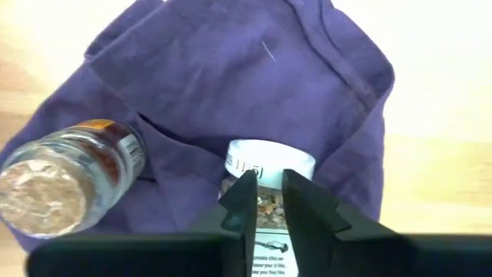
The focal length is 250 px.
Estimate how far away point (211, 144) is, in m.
0.13
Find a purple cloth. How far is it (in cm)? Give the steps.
Location: (231, 69)
Endpoints: (33, 116), (381, 116)
Apparent span = 381 - 33 = 348 px
True span ≈ 18.0 cm
Distance from the camera = focal length * true span / apparent span = 250 * 18.0 / 348 = 12.9 cm
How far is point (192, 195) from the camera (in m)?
0.14
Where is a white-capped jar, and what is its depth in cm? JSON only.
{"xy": [269, 163], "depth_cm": 10.6}
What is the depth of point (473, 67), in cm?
15.0
